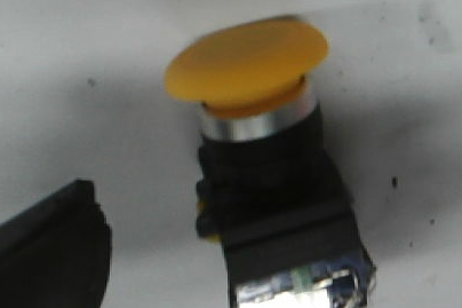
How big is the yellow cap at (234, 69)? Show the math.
Physical size ≈ 3.7 cm
Edges: (165, 86), (327, 48)
Size in the image = √((327 − 165)² + (86 − 48)²) = 166 px
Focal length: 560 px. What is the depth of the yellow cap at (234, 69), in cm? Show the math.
Distance from the camera = focal length × physical size / size in the image = 560 × 3.7 / 166 = 12.5 cm
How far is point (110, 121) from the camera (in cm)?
14.7
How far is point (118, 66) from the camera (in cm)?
14.3
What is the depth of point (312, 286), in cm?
13.9
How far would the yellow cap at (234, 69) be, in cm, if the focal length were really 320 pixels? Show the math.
Distance from the camera = focal length × physical size / size in the image = 320 × 3.7 / 166 = 7.1 cm
